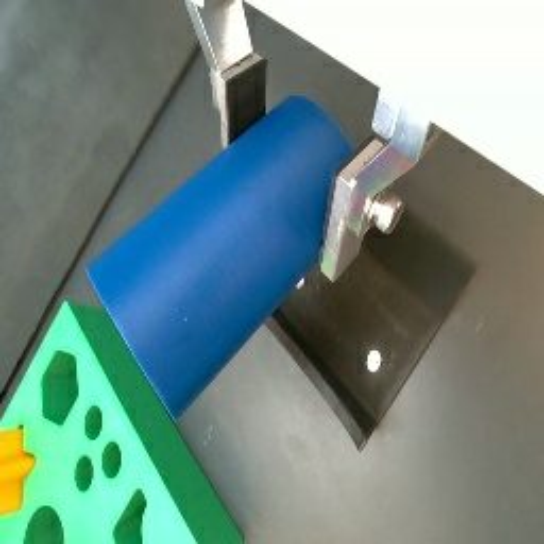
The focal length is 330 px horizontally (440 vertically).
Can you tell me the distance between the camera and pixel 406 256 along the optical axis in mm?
244

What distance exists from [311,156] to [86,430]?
0.883 feet

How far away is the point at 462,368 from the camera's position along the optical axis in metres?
0.23

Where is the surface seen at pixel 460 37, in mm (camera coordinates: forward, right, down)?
(59, 35, -32)

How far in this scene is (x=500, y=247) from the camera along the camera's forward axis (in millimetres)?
232

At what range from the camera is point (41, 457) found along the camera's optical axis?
300mm

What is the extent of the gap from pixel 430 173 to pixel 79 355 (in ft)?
1.06

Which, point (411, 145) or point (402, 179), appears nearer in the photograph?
point (411, 145)

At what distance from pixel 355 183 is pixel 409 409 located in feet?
0.58

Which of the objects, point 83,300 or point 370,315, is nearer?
point 370,315

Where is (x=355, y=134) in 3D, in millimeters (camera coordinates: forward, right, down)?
(286, 78, -90)

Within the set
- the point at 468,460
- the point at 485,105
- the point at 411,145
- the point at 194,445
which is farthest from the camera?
the point at 194,445

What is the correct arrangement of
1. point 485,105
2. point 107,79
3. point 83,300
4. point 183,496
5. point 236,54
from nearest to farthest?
point 485,105
point 236,54
point 183,496
point 107,79
point 83,300

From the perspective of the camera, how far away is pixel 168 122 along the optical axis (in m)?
0.37

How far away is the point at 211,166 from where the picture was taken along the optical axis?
13.3cm

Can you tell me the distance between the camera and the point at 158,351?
107mm

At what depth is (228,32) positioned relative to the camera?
0.445 ft

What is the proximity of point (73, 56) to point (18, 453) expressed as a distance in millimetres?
296

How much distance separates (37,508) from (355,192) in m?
0.34

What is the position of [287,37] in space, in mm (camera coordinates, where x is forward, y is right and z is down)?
(330, 22, -178)

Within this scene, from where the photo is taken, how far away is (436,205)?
25.2cm

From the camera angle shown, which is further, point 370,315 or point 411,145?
point 370,315

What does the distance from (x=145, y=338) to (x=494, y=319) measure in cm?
22.9
